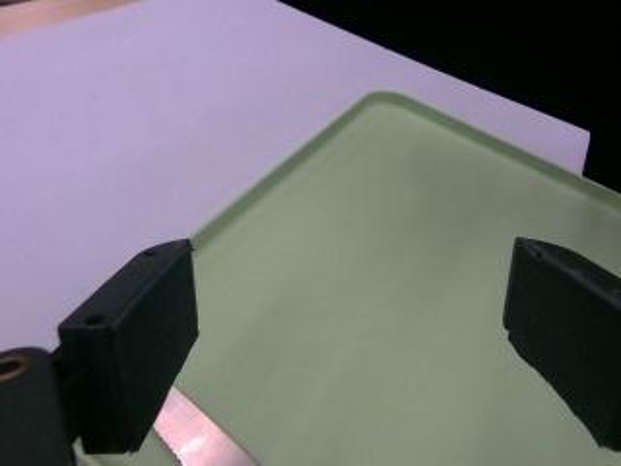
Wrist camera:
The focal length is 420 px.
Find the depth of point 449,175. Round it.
14 in.
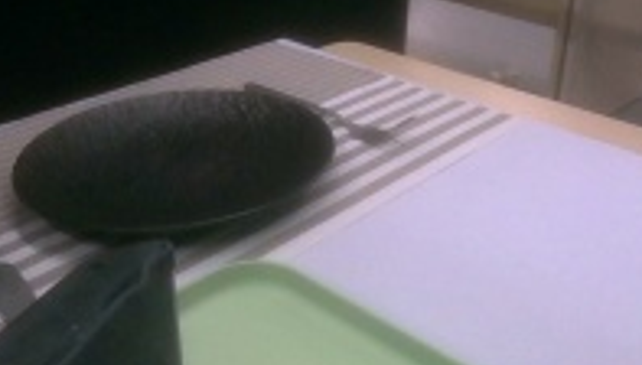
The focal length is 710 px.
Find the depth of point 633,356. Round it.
13 in.
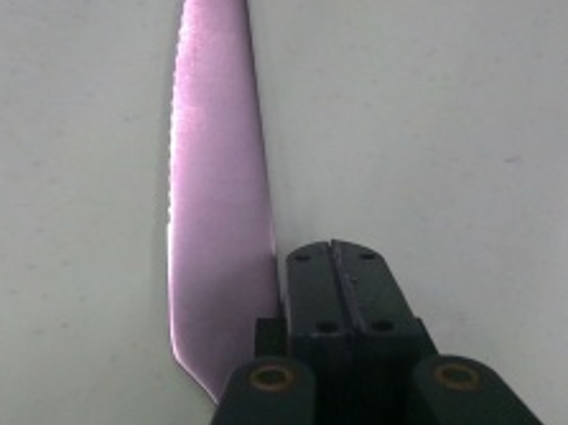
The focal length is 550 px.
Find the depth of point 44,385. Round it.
4 in.
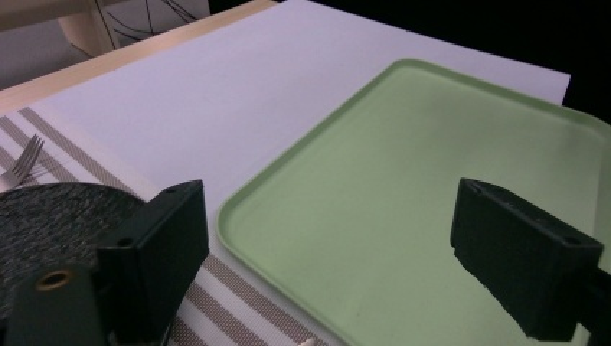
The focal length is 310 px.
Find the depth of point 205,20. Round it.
24 in.
